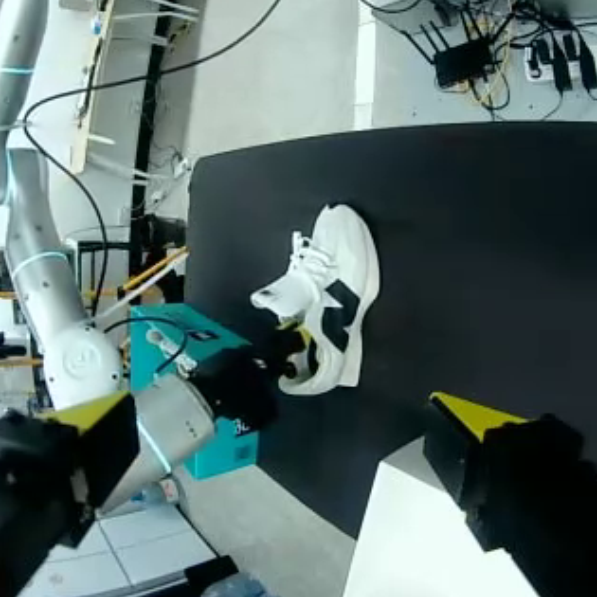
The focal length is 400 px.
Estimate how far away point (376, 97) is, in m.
1.429
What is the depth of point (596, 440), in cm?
30.9
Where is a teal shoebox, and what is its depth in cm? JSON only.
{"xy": [232, 450], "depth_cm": 77.6}
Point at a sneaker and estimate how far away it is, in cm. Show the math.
Pixel: (328, 289)
Endpoints: (304, 237), (338, 385)
Span in pixels = sqrt((338 - 304)^2 + (385 - 237)^2) = 152 px
Physical span: about 23.2 cm
Depth = focal length * physical span / span in pixels = 400 * 23.2 / 152 = 61.1 cm
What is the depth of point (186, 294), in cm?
108.8
